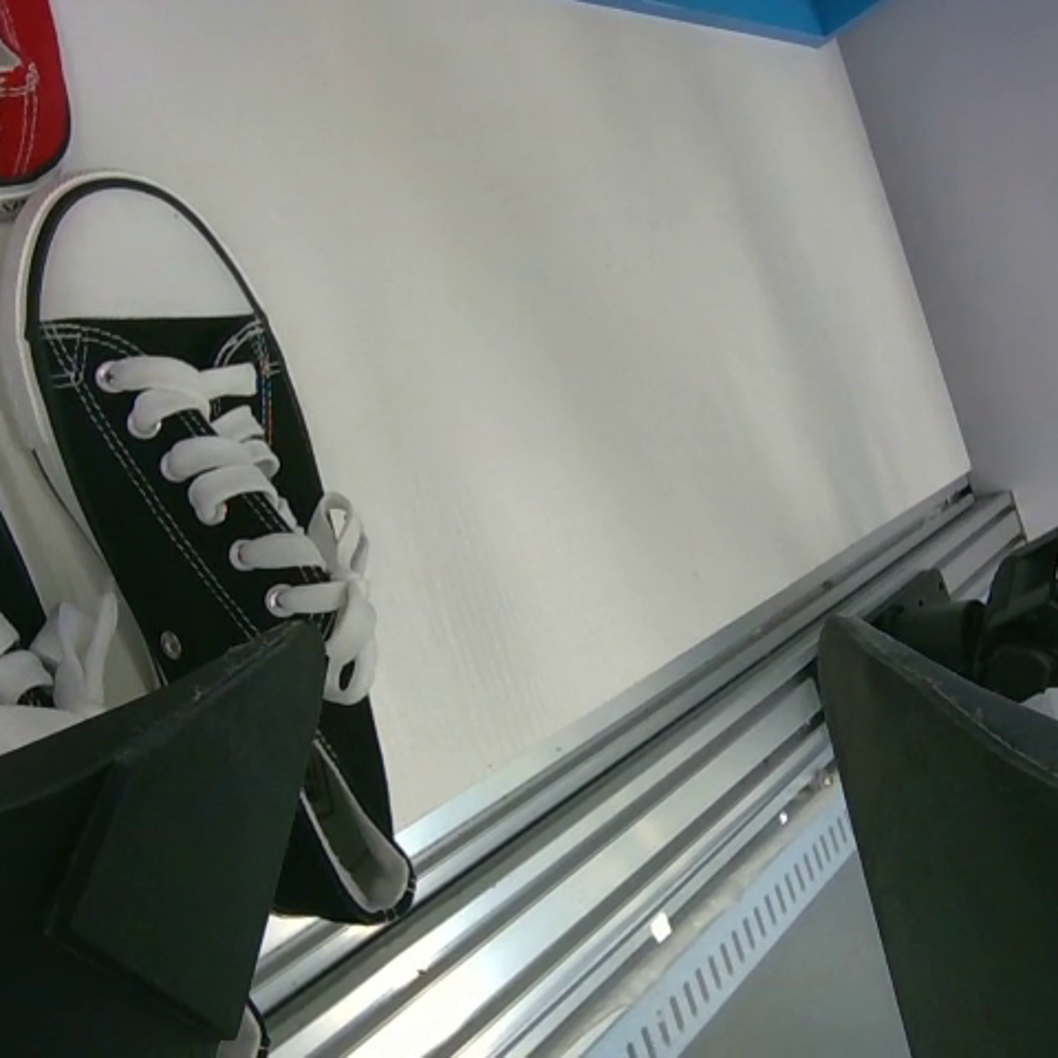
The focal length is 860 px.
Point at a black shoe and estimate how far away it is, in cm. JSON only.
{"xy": [157, 406], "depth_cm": 25.2}
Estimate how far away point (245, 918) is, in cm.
11.5
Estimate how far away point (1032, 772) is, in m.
0.081
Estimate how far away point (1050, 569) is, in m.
0.493
